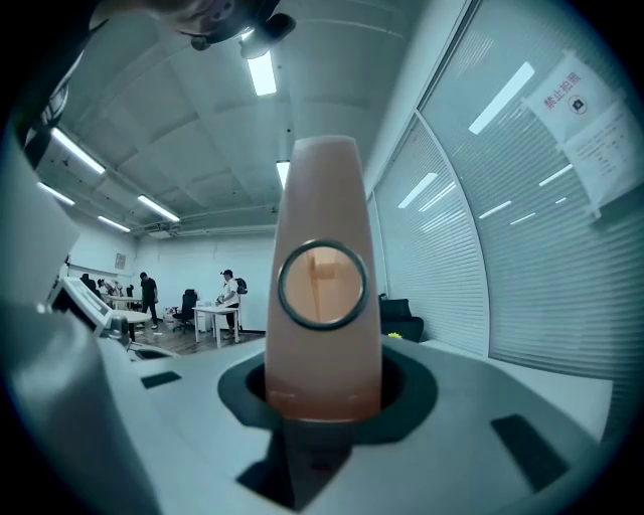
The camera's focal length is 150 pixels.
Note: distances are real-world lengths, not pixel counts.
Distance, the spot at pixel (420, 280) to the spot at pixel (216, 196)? Close to 17 ft.
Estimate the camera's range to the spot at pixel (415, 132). 3 ft or so.
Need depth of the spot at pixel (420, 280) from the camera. 3 ft from the camera.
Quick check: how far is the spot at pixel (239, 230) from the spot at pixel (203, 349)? Around 10 ft, point to point.
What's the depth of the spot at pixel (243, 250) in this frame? Around 13 ft.
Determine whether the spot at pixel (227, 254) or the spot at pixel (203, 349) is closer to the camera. The spot at pixel (203, 349).
